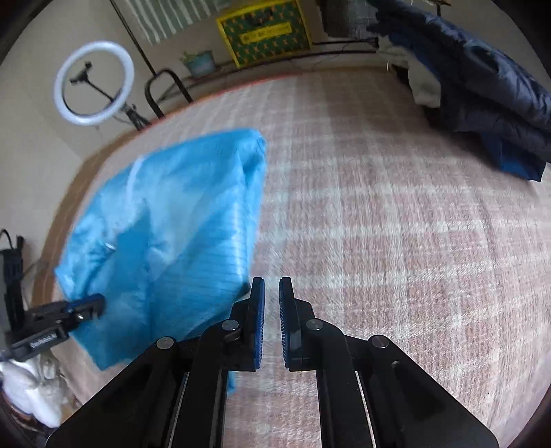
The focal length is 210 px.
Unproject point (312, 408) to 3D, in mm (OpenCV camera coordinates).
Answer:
(26, 114, 97)

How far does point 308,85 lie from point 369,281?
1.025 ft

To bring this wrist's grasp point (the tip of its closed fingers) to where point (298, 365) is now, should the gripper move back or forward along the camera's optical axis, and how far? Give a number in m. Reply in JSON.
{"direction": "back", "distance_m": 0.064}

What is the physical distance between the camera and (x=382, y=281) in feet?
0.412

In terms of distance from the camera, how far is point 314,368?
0.210ft

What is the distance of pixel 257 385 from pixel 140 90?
5.858 feet

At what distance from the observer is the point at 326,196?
0.169m

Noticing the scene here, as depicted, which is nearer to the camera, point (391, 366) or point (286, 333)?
point (391, 366)

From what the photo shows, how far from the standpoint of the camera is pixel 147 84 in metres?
0.720

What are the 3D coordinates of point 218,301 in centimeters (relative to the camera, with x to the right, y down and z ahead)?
(-3.1, 4.2, 11.7)

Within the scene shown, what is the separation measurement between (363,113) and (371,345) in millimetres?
247

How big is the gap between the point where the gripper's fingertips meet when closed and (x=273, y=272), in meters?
0.023

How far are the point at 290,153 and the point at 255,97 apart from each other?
0.601ft

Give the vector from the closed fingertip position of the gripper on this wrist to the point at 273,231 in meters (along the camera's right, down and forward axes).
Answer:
(0.000, -0.035, 0.039)

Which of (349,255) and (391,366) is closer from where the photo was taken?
(391,366)

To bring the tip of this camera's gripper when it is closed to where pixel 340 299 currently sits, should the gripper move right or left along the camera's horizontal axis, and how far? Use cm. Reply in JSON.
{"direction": "right", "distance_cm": 4.4}

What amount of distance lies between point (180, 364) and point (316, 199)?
150 mm

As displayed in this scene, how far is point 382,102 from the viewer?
0.712ft

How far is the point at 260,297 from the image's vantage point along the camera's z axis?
97mm

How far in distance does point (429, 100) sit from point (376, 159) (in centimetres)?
11.8

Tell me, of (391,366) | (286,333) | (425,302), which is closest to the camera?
(391,366)

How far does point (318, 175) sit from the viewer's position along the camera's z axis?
0.599 feet

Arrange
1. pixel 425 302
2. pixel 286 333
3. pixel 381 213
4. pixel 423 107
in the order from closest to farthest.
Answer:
pixel 286 333 < pixel 425 302 < pixel 381 213 < pixel 423 107

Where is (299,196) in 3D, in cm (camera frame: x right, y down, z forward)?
(2.3, -2.8, 17.8)

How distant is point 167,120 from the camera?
0.412m

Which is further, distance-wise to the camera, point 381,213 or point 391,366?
point 381,213

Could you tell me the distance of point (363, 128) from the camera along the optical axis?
0.199m
